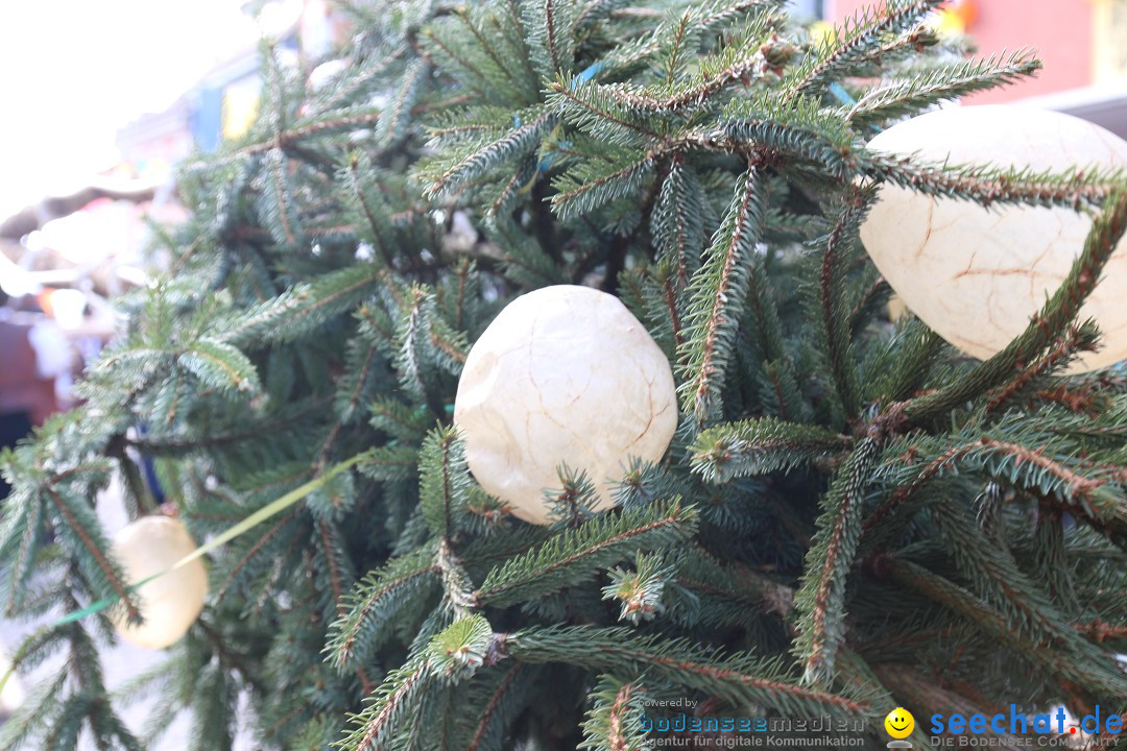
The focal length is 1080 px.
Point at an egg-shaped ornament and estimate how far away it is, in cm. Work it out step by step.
Location: (562, 397)
Opposite edges: (477, 479), (639, 323)
Span in the image = √((639 - 477)² + (479 - 323)²) = 225 px
Real span ≈ 9.0 cm
Depth = focal length · real span / span in the image = 1080 · 9.0 / 225 = 43.2 cm
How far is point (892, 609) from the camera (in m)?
0.45
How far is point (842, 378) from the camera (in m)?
0.43
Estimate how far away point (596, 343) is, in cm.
43.2
